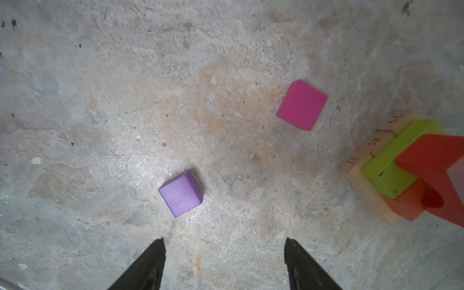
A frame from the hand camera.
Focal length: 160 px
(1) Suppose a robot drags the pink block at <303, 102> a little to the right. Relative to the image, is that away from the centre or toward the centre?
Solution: away from the centre
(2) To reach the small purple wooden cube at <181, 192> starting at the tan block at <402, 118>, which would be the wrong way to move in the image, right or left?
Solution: right
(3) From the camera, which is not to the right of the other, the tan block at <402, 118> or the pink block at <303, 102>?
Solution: the pink block
